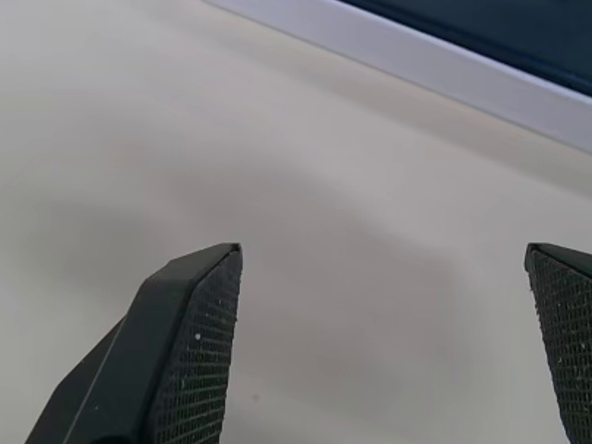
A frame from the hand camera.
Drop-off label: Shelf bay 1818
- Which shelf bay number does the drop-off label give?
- 1818
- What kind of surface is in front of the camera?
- It is a plain, smooth, pale grey or off-white surface.
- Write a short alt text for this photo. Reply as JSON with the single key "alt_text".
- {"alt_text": "Two dark, textured gripper fingers over a plain pale surface, with a white edge and a dark blue area at the top right."}
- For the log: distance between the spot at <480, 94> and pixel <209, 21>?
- Approx. 9.0 cm
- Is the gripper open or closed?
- Open
